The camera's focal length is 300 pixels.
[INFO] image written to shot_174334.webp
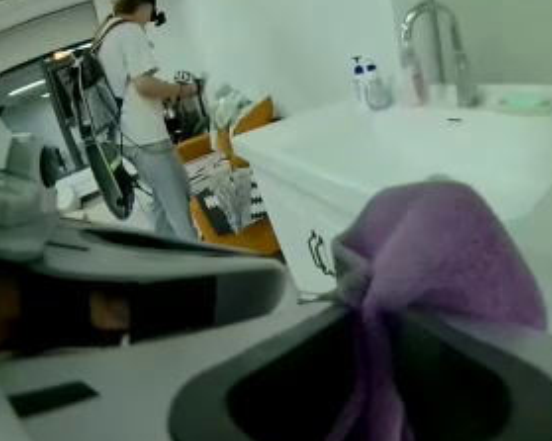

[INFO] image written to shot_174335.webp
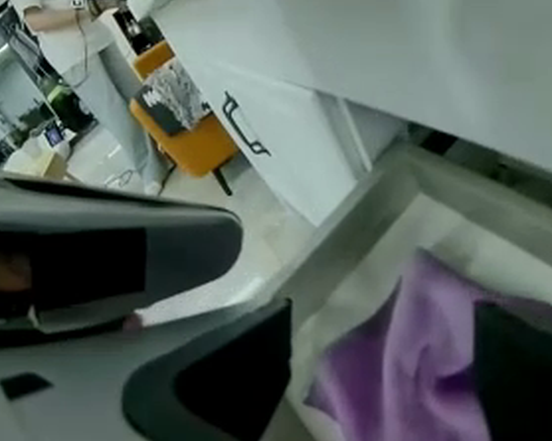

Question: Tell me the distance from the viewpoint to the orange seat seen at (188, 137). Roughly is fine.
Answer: 1.11 m

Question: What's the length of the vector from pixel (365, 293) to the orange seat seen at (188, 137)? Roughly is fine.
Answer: 1.02 m

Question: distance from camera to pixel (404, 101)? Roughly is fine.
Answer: 0.11 m

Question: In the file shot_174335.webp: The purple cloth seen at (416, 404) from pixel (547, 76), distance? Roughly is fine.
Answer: 0.18 m

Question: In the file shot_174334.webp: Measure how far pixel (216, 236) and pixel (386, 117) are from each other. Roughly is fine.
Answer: 0.88 m

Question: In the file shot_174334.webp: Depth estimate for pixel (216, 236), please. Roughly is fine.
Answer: 1.33 m

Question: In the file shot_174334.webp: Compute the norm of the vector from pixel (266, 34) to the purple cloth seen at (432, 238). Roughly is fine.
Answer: 1.69 m

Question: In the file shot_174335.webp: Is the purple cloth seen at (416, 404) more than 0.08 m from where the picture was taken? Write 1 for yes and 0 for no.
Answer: 1

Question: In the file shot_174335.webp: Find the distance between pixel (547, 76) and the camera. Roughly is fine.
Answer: 0.05 m

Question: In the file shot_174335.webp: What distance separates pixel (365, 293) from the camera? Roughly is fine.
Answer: 0.24 m

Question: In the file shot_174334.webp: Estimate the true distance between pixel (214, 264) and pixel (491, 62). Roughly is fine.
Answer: 0.93 m

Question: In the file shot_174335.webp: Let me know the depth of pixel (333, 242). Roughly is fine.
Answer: 0.22 m

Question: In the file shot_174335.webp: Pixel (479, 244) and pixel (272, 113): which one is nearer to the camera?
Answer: Pixel (479, 244)

